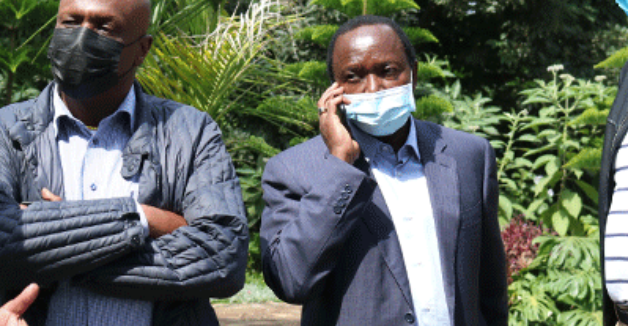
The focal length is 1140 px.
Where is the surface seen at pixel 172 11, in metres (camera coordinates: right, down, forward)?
(-0.82, -0.87, 6.54)

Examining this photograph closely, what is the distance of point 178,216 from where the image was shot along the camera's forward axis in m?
3.01

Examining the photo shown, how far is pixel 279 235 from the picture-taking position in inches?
133

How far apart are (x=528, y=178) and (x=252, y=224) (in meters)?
3.65

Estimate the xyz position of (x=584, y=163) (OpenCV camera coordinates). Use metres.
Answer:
(2.43, 0.00, 10.25)

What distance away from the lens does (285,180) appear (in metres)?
3.49

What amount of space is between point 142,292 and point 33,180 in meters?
0.47

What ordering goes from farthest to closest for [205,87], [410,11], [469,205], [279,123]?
[410,11] → [279,123] → [205,87] → [469,205]

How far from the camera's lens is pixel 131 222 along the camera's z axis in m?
2.84

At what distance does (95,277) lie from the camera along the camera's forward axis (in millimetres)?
2845

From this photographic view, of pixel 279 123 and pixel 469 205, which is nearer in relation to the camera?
pixel 469 205

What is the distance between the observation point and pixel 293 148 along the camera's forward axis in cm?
360

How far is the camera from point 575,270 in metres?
10.3

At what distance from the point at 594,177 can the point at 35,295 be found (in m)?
8.79

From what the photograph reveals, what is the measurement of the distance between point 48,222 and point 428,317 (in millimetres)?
1171

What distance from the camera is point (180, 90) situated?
6.23 metres

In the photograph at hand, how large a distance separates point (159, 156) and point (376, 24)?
0.90 metres

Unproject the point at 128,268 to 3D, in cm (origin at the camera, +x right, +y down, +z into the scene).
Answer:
(-47, 26, 284)

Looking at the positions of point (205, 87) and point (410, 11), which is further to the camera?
point (410, 11)

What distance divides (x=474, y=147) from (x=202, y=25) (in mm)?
3258

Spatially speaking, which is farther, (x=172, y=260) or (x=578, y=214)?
(x=578, y=214)

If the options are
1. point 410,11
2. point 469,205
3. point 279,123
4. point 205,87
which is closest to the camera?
point 469,205

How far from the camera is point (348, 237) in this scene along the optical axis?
131 inches
